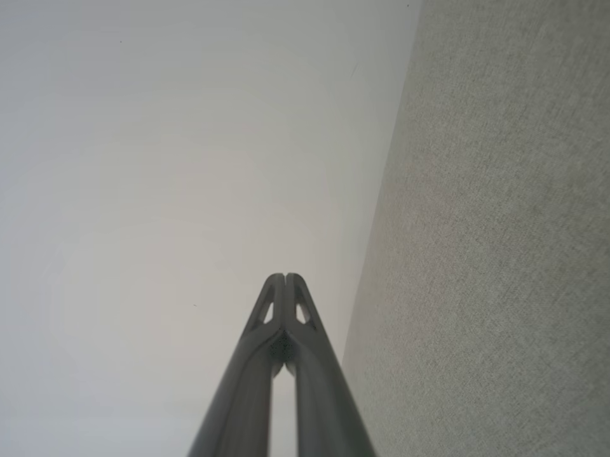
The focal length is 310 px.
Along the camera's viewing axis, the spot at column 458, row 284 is 237 millimetres out.
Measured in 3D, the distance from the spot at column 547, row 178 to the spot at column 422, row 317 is 177 millimetres.
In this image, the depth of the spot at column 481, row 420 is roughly 208 millimetres.
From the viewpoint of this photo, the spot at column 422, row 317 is 301 millimetres away.
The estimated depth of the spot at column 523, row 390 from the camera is 175 millimetres.
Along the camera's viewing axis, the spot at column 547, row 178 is 162 millimetres out.
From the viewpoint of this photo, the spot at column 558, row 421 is 154 millimetres away.
